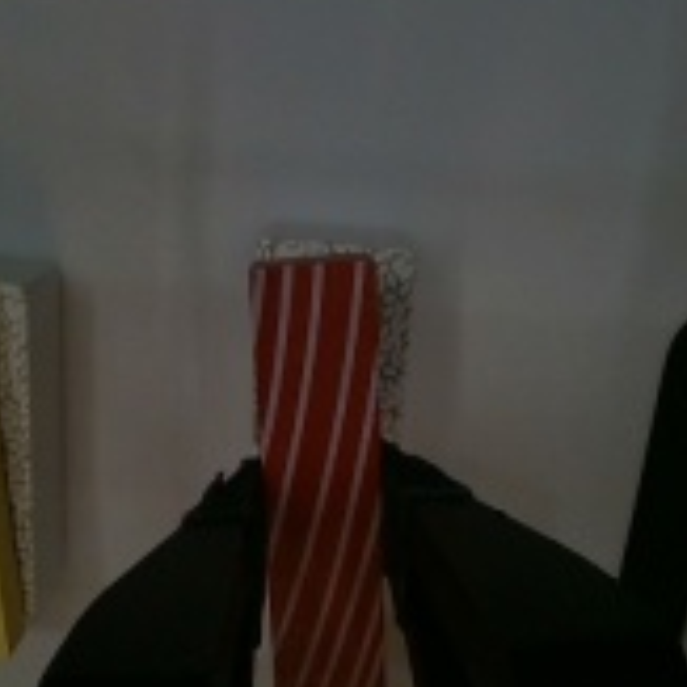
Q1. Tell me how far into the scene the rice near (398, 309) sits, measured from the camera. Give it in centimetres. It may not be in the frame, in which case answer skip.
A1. 17.0 cm

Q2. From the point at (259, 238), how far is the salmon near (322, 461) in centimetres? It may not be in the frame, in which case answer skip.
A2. 6.3 cm

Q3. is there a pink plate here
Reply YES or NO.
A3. NO

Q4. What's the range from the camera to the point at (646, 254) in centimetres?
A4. 17.3 cm

